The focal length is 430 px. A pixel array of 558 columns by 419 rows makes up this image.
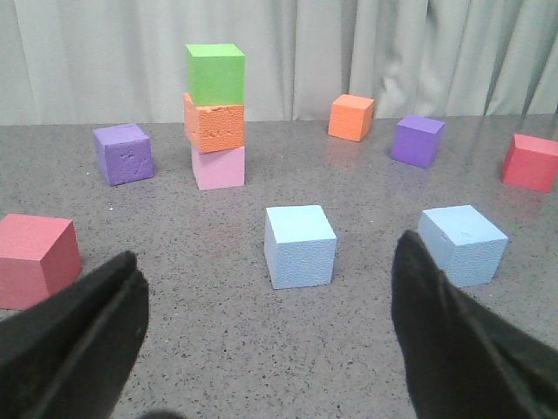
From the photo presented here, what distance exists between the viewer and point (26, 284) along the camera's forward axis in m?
0.37

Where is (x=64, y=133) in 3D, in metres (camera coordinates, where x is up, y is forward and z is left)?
(0.094, 0.708, 0.354)

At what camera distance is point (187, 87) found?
753 mm

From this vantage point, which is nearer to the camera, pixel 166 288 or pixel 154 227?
pixel 166 288

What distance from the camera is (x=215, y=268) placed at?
44.5cm

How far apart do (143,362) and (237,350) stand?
0.07m

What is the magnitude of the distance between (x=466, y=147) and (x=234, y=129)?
439 mm

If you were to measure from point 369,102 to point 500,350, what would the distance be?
708 millimetres

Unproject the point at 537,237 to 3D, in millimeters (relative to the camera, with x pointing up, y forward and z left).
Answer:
(-58, 529, -316)

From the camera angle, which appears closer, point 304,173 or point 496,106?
point 304,173

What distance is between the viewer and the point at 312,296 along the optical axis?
0.42 metres

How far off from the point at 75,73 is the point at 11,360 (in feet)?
2.42

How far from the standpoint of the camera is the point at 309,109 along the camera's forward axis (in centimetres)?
81.2

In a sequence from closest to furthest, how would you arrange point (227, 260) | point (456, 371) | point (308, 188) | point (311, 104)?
1. point (456, 371)
2. point (227, 260)
3. point (308, 188)
4. point (311, 104)

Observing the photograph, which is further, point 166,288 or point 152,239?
point 152,239

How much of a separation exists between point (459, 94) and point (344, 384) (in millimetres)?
714

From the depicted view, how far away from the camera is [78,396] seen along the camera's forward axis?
76mm

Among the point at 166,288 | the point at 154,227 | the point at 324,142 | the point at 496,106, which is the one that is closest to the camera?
the point at 166,288

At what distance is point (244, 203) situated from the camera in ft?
1.82

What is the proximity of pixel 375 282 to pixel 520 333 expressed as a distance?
378 mm

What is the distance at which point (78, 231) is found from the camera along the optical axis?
48.5 cm

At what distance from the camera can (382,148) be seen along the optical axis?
2.392ft

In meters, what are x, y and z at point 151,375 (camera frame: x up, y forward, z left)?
(-0.145, 0.336, 0.100)
